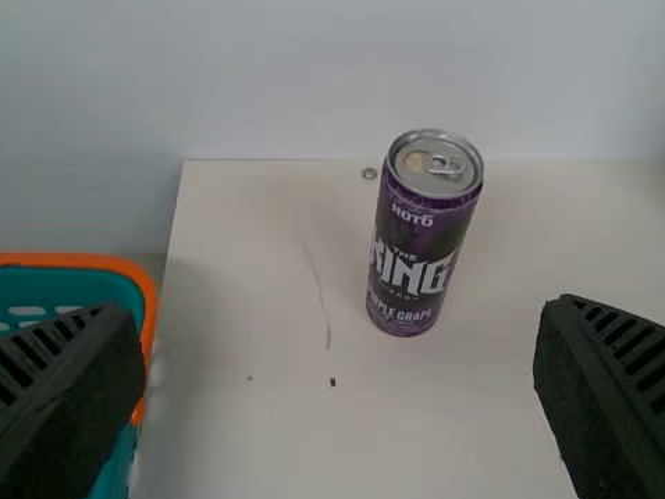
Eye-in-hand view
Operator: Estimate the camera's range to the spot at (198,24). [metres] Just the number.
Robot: 0.405
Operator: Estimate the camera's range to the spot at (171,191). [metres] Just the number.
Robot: 0.533
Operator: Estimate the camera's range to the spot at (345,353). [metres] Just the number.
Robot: 0.391
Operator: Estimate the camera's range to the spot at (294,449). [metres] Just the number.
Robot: 0.350
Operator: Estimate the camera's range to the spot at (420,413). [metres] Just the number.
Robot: 0.365
